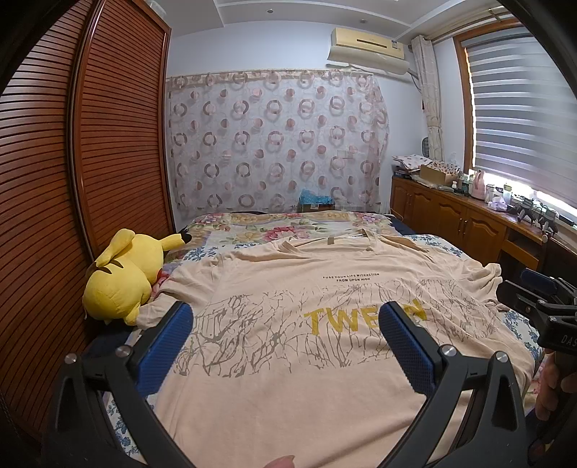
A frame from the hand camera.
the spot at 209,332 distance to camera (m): 0.25
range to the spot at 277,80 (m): 1.75
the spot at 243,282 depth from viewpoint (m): 0.37
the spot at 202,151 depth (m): 1.96
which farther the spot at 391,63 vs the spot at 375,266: spot at 391,63
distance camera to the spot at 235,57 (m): 1.61
